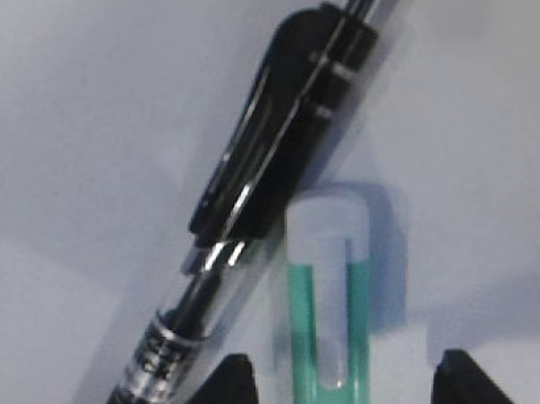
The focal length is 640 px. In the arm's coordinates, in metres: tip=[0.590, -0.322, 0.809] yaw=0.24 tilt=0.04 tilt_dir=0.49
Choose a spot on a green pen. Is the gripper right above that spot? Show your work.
Green pen: pixel (329, 380)
Where the gripper would land: (340, 367)
Gap right in the image: about -0.002 m
Gap up in the image: about -0.003 m
Image right, in the arm's axes = (cos(yaw), sin(yaw)) = (cos(0.24), sin(0.24)) = (0.971, 0.238)
Image up, in the arm's axes = (-sin(yaw), cos(yaw)) = (-0.238, 0.971)
Move = gap right * image right + gap up * image up = -0.002 * (0.971, 0.238) + (-0.003) * (-0.238, 0.971) = (-0.001, -0.003) m
Target = tip + move = (0.590, -0.322) + (-0.001, -0.003) = (0.589, -0.325) m
Distance to move = sqrt((-0.001)^2 + (-0.003)^2) = 0.003 m
Lined up (within 0.02 m)? 0.003 < 0.02, so yes
